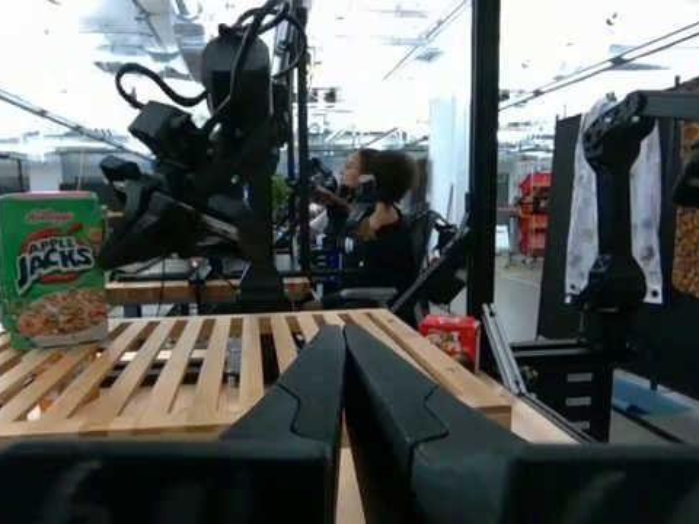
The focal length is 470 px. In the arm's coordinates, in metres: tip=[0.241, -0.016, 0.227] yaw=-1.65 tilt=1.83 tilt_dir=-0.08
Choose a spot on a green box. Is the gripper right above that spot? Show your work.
Green box: at (48, 226)
Going straight down, the gripper lands: below the image
Error right in the image ≈ -0.216 m
Error up in the image ≈ 0.268 m
Image right, in the arm's axes = (cos(yaw), sin(yaw)) = (cos(-1.65), sin(-1.65)) = (-0.079, -0.997)
Image up, in the arm's axes = (-sin(yaw), cos(yaw)) = (0.997, -0.079)
Move = error right × image right + error up × image up = -0.216 × (-0.079, -0.997) + 0.268 × (0.997, -0.079) = (0.284, 0.194) m
Target = tip + move = (0.241, -0.016) + (0.284, 0.194) = (0.525, 0.178) m
Distance to move = √(0.284² + 0.194²) = 0.344 m
Lined up (within 0.02 m)? 0.344 ≥ 0.02, so no
